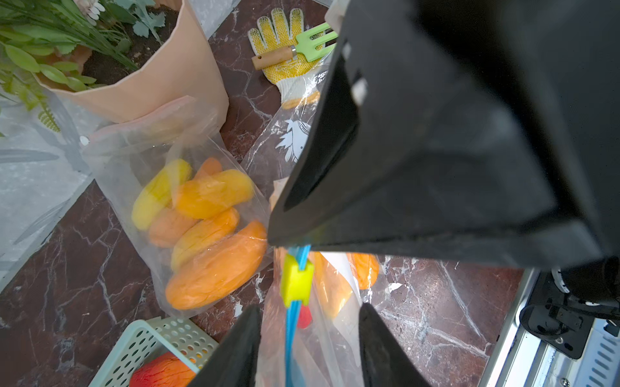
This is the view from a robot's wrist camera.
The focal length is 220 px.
<question>Say how far the tool tip is from the mint-green basket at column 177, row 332. In cm, please. Roughly is fine. Write numbers in words.</question>
<answer>thirty centimetres</answer>
<question>what's the side-to-side gap from the fingers to the flower pot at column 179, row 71
In cm, please. Roughly is fine. Write numbers in words.</question>
<answer>sixteen centimetres left</answer>
<question>Vertically, in the tool's frame, how far is it from the tool tip's line to the flower pot? In cm, please. Roughly is fine. Write numbers in words.</question>
<answer>nine centimetres up</answer>
